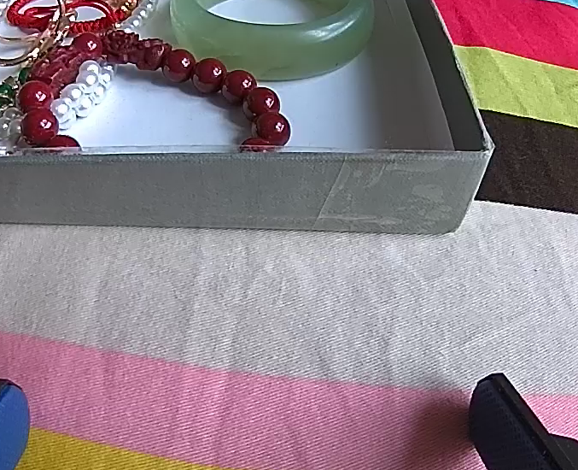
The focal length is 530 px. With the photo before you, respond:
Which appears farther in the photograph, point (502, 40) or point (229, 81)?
point (502, 40)

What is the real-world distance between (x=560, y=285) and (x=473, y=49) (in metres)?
0.11

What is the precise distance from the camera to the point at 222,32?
0.17m

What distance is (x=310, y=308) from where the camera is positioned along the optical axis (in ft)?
0.41

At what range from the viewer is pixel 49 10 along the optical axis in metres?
0.20

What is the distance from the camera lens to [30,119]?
133mm

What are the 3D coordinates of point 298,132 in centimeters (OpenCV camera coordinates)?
(0.3, -3.1, 15.8)

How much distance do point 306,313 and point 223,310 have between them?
20 millimetres

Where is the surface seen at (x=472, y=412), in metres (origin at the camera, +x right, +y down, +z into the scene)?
(0.041, 0.038, 0.106)

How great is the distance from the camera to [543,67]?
0.649ft

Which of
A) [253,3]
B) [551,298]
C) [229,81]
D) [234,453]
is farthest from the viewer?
[253,3]

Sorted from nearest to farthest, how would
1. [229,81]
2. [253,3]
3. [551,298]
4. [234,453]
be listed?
[234,453] → [551,298] → [229,81] → [253,3]

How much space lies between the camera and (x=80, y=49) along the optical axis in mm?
152

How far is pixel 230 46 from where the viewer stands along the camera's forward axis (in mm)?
166

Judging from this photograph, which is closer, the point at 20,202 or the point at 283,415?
the point at 283,415

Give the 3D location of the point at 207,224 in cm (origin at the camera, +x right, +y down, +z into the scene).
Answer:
(-2.1, -0.3, 13.7)

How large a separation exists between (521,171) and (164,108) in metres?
0.12

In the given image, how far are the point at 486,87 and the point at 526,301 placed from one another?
0.302 feet

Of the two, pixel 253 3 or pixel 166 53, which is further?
pixel 253 3

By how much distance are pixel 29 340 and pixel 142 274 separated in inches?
1.32

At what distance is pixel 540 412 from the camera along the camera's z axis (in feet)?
0.36

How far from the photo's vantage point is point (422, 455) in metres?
0.10

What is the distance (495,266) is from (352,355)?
0.160ft
